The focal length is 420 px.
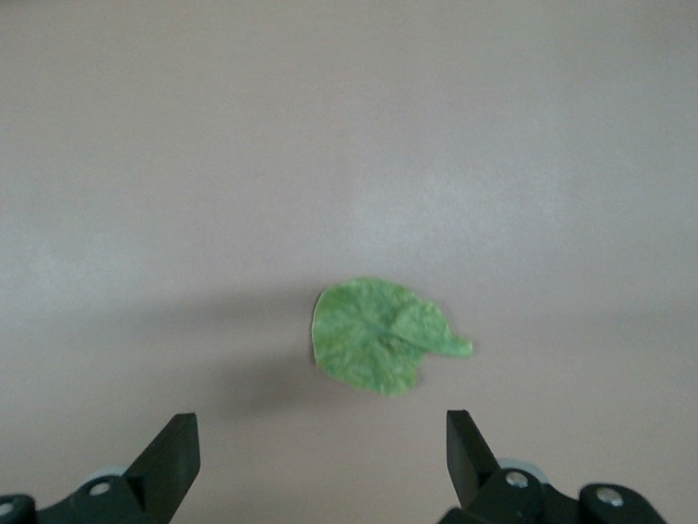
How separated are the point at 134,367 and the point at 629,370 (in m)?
0.457

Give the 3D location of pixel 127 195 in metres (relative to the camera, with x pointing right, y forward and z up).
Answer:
(-0.209, 0.390, 0.063)

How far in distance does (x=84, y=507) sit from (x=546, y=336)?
0.372 m

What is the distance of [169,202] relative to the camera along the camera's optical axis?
0.389 meters

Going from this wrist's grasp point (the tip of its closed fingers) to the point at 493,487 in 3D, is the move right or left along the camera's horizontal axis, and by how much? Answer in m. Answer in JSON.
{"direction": "right", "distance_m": 0.046}

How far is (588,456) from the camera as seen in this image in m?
0.383

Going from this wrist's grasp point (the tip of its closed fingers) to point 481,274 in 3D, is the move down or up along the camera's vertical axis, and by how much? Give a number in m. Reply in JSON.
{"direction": "up", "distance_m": 0.050}

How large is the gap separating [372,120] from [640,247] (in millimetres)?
269

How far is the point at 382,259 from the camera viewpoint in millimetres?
385

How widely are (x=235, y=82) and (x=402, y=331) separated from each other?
10.80 inches

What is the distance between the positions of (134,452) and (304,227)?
0.872 ft

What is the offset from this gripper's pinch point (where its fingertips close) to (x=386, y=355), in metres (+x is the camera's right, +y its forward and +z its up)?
(0.043, 0.223, -0.024)

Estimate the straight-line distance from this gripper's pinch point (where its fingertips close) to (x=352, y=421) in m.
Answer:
0.241

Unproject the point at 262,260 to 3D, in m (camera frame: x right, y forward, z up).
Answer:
(-0.082, 0.388, 0.003)

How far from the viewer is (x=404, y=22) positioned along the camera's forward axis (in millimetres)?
381

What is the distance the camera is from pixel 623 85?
0.376 metres

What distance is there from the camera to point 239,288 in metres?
0.389

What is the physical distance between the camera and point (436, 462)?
387 millimetres

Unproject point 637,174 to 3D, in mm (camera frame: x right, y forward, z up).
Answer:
(258, 377, 81)

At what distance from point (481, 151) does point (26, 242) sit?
0.431 metres

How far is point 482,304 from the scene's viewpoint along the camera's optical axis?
38.3cm

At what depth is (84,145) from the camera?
390 millimetres
